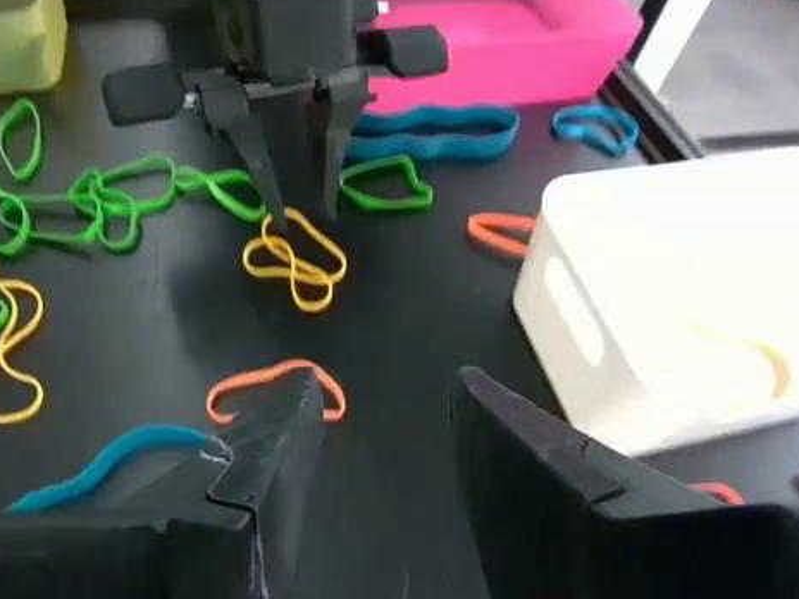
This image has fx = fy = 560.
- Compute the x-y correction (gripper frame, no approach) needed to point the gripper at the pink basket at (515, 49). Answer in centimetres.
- The alignment correction needed for the pink basket at (515, 49) in the end effector's frame is 12.2 cm to the right and 8.7 cm up.
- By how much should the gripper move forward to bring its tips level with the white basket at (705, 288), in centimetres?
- Still 24.2 cm.
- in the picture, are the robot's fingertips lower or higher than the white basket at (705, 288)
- The robot's fingertips are lower in the picture.
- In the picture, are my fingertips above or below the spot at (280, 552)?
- In the picture, the fingertips are above the spot at (280, 552).
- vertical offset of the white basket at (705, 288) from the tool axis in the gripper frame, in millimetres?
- The up/down move of the end effector in its own frame that lines it up with the white basket at (705, 288) is 62 mm down.
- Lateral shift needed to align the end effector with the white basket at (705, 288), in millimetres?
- For the white basket at (705, 288): 224 mm to the right.
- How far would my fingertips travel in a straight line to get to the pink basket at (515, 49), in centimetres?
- 40.0 cm from the fingertips.
